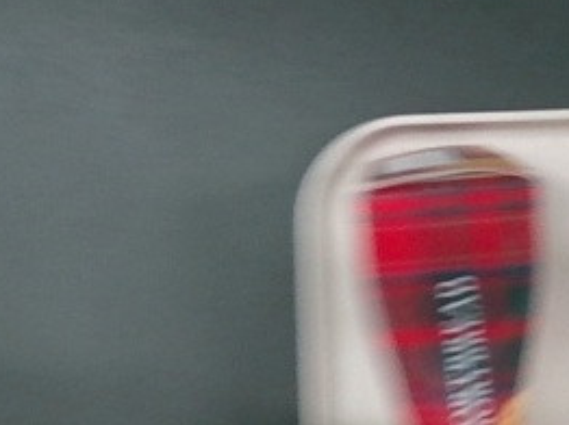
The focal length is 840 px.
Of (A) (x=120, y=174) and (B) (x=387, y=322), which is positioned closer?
(B) (x=387, y=322)

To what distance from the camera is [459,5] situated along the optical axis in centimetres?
28.5

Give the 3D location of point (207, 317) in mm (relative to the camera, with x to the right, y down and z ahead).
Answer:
(-27, 37, 295)

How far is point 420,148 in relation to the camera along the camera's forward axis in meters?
0.284

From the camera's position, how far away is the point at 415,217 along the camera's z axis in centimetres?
22.8

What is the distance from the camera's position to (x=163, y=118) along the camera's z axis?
0.294 meters

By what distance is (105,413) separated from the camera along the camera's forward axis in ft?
0.982

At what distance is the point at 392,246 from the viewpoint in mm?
230

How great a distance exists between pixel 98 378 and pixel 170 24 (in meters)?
0.128

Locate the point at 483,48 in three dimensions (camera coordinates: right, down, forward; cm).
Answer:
(6.6, -5.4, 28.4)

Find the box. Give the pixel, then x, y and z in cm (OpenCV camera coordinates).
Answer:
(459, 326), at (4.6, 3.1, 22.8)

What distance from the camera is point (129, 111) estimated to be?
0.295m

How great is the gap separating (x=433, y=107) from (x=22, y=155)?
14.5 centimetres

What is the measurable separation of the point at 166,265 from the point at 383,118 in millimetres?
91

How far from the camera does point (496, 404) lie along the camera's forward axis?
231 millimetres

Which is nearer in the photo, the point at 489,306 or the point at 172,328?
the point at 489,306

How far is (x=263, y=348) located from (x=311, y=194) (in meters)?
0.056
